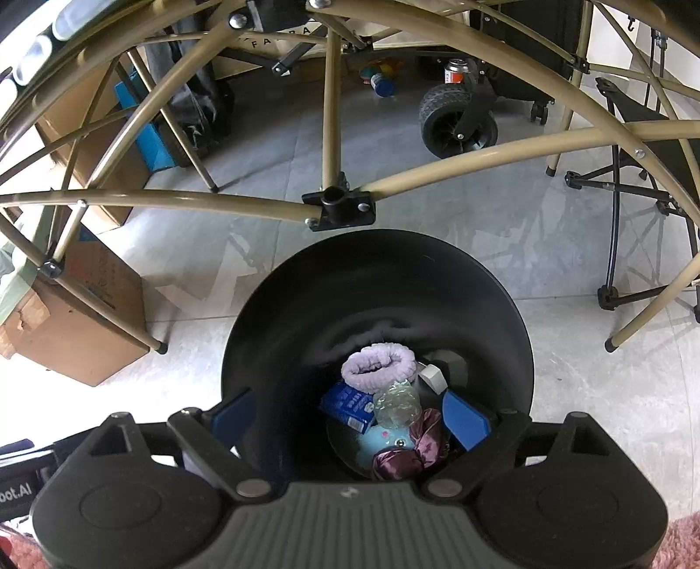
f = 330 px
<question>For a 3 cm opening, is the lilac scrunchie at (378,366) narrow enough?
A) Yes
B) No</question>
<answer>B) No</answer>
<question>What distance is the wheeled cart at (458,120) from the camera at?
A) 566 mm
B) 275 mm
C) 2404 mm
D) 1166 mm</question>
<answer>A) 566 mm</answer>
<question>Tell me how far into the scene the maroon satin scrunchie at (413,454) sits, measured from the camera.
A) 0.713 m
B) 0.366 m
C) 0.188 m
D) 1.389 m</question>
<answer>B) 0.366 m</answer>
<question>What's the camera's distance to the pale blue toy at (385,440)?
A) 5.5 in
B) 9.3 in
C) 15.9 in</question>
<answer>C) 15.9 in</answer>
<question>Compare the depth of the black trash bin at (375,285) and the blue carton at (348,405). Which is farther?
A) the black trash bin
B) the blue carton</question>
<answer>B) the blue carton</answer>
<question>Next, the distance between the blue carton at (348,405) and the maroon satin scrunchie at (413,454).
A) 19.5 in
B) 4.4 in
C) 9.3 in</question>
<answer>B) 4.4 in</answer>
